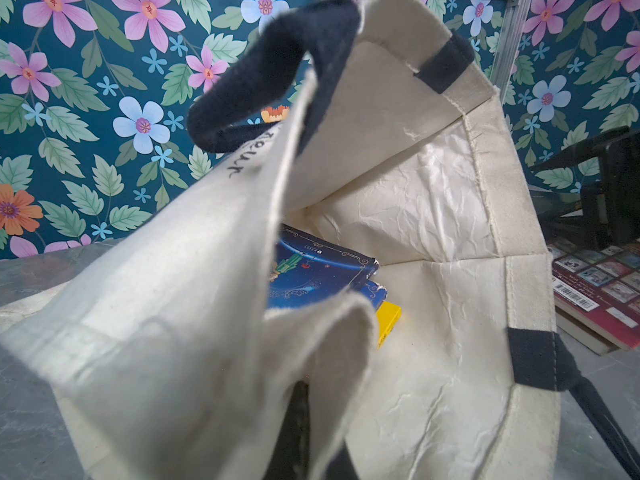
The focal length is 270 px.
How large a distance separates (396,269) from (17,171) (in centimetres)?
61.1

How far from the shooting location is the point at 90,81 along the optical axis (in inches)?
16.70

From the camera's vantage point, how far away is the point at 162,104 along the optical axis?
474mm

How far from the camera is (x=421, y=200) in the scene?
0.262m

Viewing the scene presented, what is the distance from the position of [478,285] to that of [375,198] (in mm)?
126

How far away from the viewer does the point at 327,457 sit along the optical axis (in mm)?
61

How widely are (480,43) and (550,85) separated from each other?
0.181 meters

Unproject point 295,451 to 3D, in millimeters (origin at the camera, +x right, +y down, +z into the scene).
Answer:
(-6, 48, 64)

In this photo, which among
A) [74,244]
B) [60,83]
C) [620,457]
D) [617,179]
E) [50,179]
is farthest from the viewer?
[74,244]

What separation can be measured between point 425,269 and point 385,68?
0.176 m

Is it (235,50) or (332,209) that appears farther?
(235,50)

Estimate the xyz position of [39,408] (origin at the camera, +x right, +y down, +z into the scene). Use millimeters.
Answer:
(-257, 145, 239)

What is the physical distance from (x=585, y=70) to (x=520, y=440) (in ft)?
2.363

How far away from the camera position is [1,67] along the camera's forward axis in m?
0.378

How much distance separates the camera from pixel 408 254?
0.918ft

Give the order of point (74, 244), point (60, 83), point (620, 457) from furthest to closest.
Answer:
point (74, 244) → point (60, 83) → point (620, 457)

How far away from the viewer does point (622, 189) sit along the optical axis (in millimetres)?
270

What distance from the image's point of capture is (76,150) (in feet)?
1.482

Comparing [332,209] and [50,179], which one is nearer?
[332,209]

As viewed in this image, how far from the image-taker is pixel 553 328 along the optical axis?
0.189m

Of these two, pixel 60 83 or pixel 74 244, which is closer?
pixel 60 83

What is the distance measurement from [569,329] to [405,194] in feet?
0.753

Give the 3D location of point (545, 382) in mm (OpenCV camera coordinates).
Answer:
(150, 88, 180)
